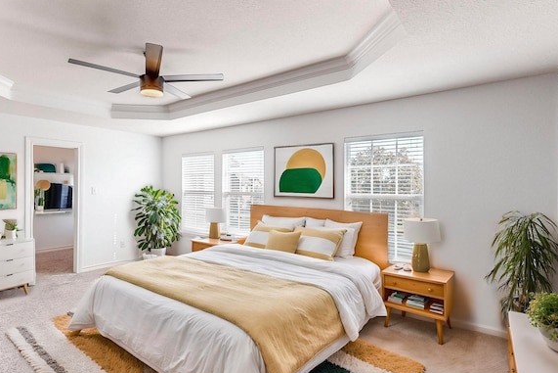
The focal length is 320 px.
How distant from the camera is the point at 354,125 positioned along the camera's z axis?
3843 mm

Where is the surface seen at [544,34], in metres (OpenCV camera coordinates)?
(1.73, -0.99, 2.04)

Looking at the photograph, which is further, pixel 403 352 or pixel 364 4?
pixel 403 352

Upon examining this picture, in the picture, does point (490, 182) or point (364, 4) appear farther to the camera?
point (490, 182)

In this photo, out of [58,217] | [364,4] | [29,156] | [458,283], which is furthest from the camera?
[58,217]

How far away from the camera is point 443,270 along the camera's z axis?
318cm

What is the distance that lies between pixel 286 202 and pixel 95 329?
2.61 m

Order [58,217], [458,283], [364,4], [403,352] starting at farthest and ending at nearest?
[58,217], [458,283], [403,352], [364,4]

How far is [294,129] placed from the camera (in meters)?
4.41

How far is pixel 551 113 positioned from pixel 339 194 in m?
2.16

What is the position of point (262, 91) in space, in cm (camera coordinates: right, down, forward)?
(-19, -107, 357)

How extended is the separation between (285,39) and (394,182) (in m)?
1.97

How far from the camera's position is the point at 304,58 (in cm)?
294

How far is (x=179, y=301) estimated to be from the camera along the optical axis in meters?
2.29

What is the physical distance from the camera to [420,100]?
11.0 ft

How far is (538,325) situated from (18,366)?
355 cm

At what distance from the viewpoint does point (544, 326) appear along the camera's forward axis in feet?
5.55

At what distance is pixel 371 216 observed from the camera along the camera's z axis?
362 centimetres

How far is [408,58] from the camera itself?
245cm

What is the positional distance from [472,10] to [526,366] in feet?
6.27

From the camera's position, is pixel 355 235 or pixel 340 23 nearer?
pixel 340 23

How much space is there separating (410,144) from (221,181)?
310 centimetres

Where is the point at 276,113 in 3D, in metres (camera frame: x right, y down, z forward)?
(-0.04, -0.98, 4.24)
